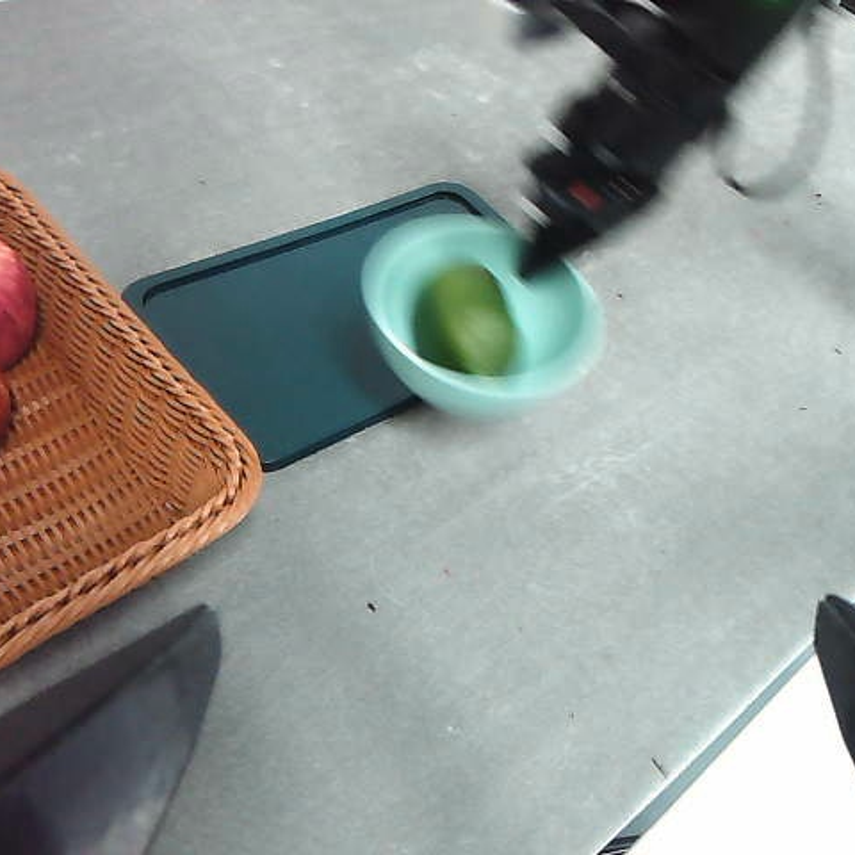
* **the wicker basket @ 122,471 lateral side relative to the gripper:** Left
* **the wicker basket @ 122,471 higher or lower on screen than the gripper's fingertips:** Higher
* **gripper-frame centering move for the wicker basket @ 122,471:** 204 mm to the left, 94 mm down
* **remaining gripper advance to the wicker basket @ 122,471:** 275 mm
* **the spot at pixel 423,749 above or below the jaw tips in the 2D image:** Below
